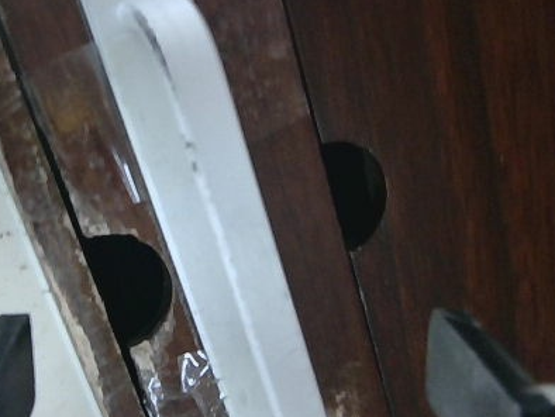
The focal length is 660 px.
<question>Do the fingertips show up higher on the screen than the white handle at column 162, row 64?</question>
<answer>no</answer>
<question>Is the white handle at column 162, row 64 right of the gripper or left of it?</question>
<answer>left</answer>
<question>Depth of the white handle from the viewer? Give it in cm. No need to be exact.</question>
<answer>15</answer>
